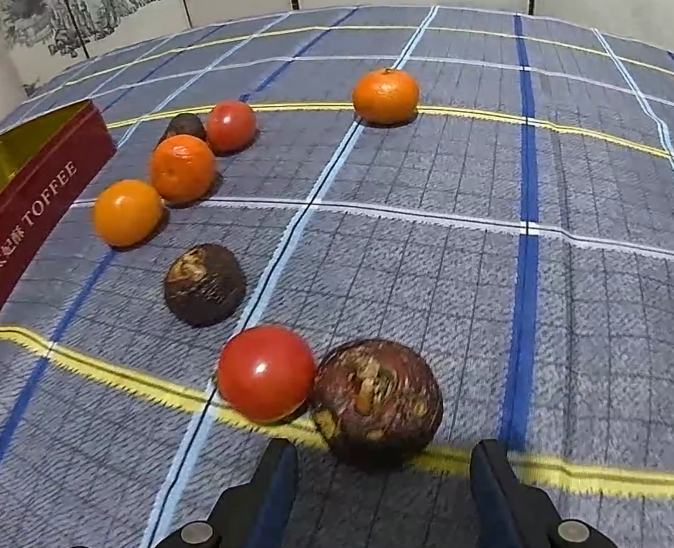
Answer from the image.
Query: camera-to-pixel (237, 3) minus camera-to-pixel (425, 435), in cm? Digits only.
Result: 82.2
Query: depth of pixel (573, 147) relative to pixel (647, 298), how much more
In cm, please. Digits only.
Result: 7.8
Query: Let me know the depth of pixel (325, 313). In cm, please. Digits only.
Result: 16.5
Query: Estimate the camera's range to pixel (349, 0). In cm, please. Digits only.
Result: 79.7
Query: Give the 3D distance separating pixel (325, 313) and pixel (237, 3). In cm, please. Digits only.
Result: 109.0
